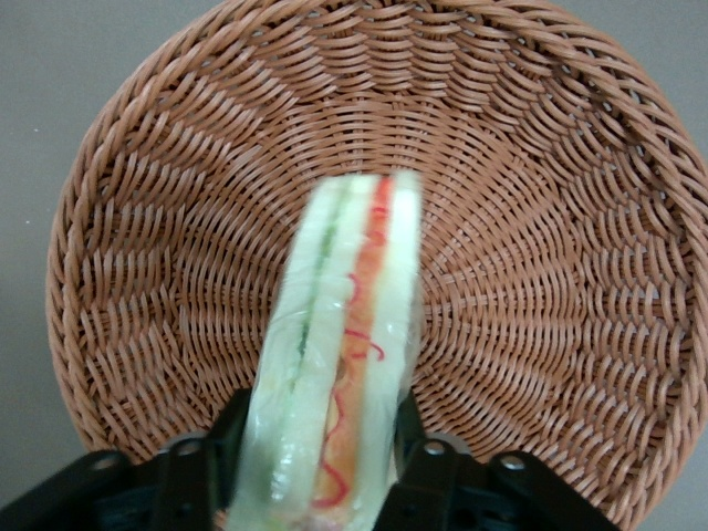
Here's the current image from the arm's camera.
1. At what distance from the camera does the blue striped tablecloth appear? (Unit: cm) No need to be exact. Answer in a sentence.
I can't tell, because I don't see any blue striped tablecloth.
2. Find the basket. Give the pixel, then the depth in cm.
(553, 221), 21 cm
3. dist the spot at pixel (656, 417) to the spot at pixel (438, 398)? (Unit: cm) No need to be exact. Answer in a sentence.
A string stretched from the spot at pixel (656, 417) to the spot at pixel (438, 398) would measure 10 cm.
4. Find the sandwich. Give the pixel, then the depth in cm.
(343, 365), 14 cm
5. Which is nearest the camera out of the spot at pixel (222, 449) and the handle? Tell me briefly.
I don't see a handle.
